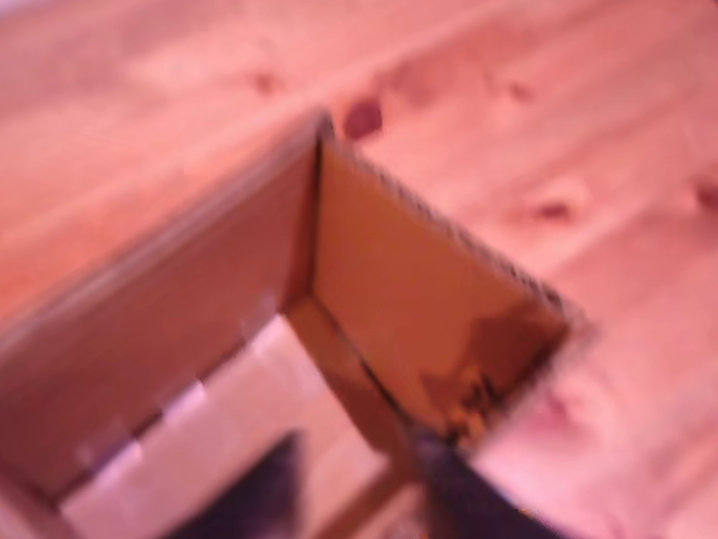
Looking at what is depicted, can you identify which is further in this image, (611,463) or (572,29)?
(572,29)

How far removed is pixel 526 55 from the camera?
0.486 m

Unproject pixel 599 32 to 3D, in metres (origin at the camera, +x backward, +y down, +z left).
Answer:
(-0.505, -0.171, -0.173)

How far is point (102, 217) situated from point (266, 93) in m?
0.136

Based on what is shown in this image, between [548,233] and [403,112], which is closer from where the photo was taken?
[548,233]

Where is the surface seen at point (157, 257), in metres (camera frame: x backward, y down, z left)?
(-0.225, -0.004, 0.068)

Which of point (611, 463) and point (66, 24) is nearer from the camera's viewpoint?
point (611, 463)

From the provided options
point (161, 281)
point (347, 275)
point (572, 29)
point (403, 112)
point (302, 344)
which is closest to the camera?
point (161, 281)

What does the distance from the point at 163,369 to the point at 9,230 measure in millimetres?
162

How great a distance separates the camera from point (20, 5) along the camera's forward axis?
0.465 meters

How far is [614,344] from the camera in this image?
38.2 cm

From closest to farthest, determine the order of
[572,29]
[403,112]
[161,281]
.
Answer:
[161,281]
[403,112]
[572,29]

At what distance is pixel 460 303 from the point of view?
0.239 meters

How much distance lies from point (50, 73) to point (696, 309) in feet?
1.394

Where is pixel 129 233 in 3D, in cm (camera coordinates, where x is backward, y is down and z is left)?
(-38.6, -2.1, 13.3)

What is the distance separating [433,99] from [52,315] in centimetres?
32.0

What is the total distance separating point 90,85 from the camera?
1.432 feet

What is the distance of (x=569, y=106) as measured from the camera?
18.38 inches

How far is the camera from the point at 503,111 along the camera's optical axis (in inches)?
18.11

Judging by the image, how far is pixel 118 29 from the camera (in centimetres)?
46.3

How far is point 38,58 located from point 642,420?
1.411 ft

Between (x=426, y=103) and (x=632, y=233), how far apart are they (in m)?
0.155

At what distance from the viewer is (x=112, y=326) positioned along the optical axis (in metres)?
0.232
